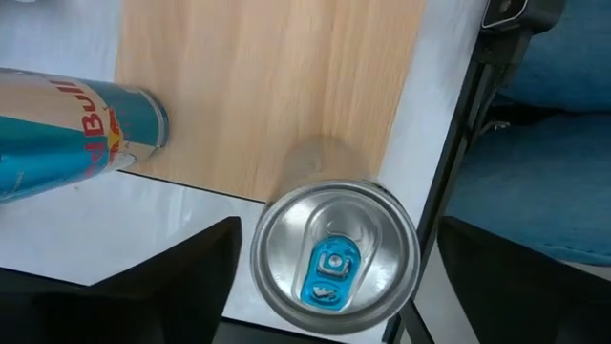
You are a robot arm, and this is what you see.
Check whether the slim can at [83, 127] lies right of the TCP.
no

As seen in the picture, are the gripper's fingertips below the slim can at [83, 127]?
yes

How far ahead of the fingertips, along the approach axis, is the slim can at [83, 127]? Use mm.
35

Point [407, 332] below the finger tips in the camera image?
yes

